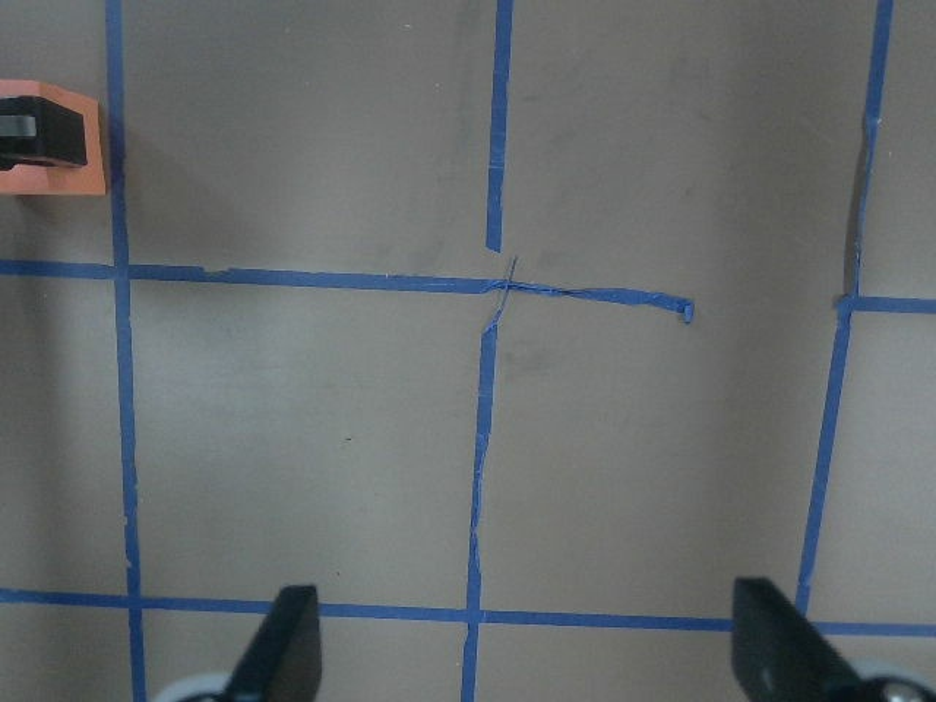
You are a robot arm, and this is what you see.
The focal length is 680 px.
The in-plane displacement between the gripper axis and the orange block amounts to 0.274 m left and 0.134 m up.
Ignoring sideways offset, the orange block is ahead of the fingertips along the gripper's pointing direction by 0.245 m.
